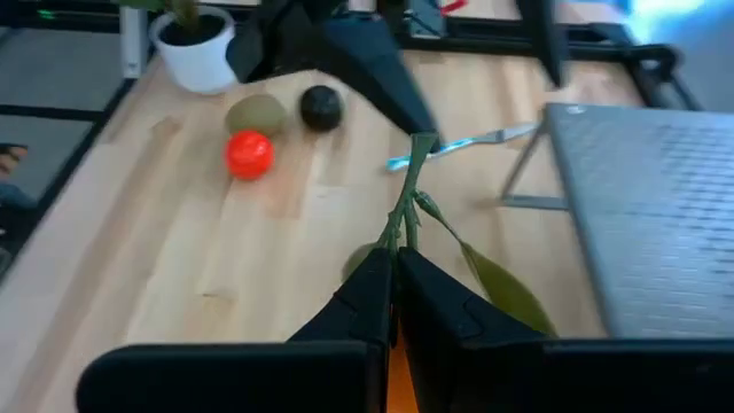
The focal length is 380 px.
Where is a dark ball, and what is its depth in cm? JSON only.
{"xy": [319, 99], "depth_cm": 45.1}
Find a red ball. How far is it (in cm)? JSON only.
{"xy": [248, 155], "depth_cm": 40.9}
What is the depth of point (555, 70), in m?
0.129
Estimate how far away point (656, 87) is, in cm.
52.9
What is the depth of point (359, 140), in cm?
47.3
